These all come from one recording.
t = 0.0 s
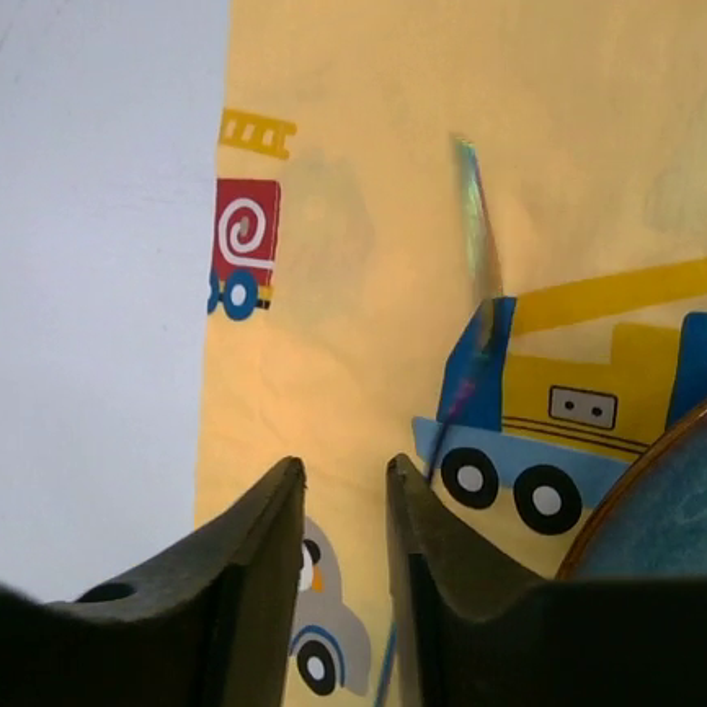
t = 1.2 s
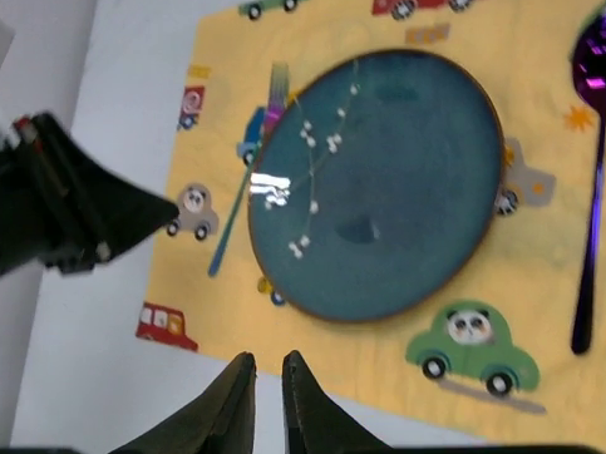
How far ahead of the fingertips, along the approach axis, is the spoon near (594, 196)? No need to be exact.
16 cm
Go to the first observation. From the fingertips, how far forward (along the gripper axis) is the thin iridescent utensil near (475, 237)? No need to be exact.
6 cm
